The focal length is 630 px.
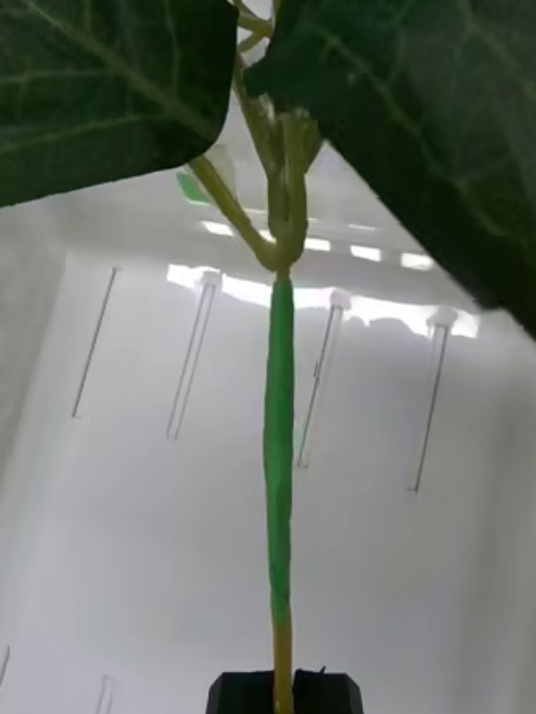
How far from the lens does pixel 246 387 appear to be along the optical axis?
0.289 m

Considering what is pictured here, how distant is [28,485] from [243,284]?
0.137m

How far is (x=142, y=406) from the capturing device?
0.295 meters

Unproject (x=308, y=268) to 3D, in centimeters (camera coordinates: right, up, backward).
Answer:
(1.9, 4.1, -29.5)

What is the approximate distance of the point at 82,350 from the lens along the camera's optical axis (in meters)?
0.304

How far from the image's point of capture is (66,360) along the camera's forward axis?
30.5cm

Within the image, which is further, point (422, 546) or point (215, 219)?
point (215, 219)

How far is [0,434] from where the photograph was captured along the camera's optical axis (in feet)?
0.969

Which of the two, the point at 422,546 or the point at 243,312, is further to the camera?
the point at 243,312

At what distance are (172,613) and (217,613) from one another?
2.0 cm

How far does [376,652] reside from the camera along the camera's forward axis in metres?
0.252

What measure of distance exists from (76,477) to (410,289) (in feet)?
0.575

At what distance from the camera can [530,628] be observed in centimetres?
24.8

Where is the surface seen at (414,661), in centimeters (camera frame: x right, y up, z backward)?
(5.9, -12.4, -24.8)

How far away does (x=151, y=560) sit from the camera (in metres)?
0.277

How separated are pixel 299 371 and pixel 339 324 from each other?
2.8 centimetres

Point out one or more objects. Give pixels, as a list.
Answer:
- bright green stem (281, 456)
